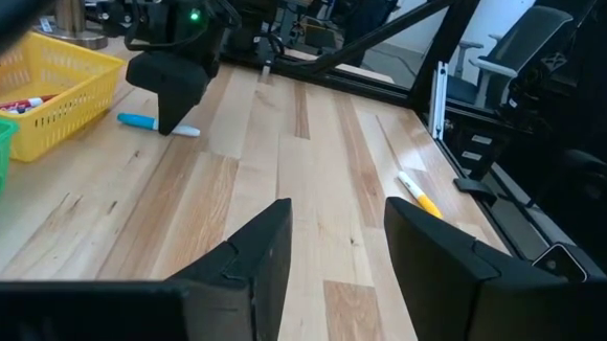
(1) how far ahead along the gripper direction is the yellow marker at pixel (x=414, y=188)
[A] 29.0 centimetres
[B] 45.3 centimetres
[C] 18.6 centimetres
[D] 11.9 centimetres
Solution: A
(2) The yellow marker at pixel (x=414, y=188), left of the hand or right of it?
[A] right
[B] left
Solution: A
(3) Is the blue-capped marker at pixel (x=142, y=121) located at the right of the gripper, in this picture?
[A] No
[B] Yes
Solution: A
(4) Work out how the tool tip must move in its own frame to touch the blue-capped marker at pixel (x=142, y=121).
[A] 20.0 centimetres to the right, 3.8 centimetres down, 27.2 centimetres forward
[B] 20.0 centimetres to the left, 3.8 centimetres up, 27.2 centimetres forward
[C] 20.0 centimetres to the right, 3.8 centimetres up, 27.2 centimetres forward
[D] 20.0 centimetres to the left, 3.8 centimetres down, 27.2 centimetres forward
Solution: D
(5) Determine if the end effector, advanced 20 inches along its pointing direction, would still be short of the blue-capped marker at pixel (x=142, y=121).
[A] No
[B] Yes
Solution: A
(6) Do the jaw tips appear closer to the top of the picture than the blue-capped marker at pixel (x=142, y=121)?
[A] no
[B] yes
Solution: A
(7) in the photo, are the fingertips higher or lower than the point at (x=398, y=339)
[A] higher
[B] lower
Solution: A
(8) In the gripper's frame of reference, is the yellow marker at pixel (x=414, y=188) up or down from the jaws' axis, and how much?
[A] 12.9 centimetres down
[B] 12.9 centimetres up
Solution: A
